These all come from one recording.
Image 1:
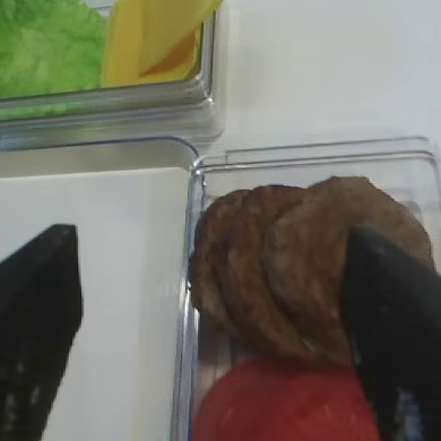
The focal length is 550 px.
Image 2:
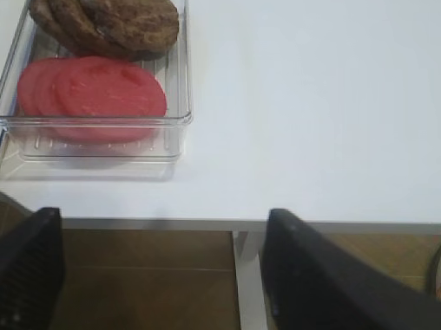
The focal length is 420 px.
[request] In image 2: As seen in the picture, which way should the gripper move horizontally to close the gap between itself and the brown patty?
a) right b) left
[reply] b
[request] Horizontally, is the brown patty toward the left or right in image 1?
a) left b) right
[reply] b
